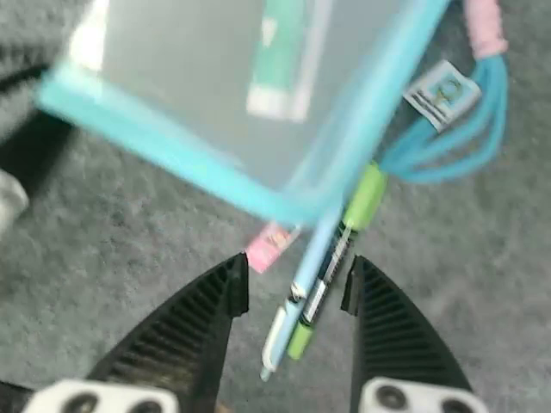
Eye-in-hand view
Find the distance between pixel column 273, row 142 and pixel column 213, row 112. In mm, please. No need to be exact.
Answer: They're about 38 millimeters apart.
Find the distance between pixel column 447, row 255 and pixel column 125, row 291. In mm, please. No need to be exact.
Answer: They're about 207 millimeters apart.
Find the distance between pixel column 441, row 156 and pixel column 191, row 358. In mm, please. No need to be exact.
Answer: They're about 194 millimeters apart.
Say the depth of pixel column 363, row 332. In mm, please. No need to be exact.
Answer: Estimated at 95 millimeters.
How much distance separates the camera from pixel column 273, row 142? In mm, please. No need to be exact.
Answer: Close to 222 millimeters.
